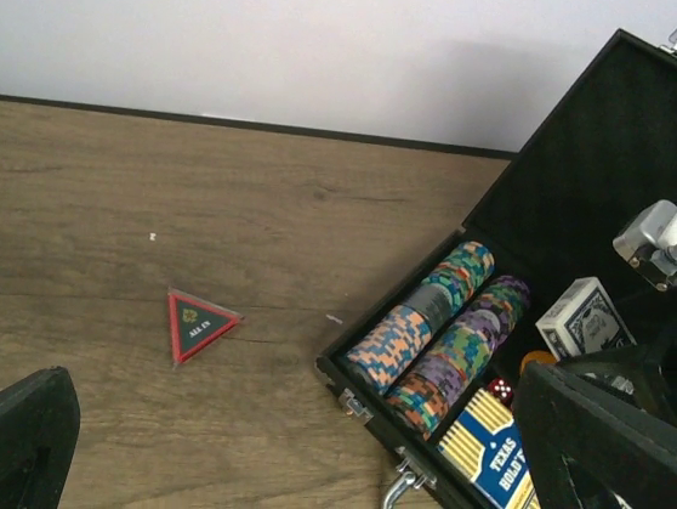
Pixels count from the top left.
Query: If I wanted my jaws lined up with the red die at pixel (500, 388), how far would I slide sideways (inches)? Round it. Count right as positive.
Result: 7
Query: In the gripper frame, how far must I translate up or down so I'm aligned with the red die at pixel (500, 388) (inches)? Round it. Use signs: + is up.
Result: -8
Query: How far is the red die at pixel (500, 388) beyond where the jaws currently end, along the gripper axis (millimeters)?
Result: 219
